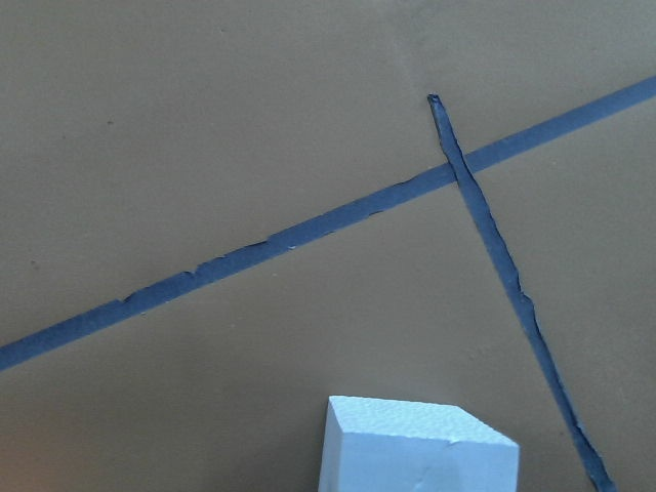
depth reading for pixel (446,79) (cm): 23.1
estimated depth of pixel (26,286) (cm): 20.8
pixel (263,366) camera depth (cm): 21.1
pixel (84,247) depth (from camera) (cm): 21.1
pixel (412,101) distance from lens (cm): 22.8
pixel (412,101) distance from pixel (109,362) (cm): 18.2
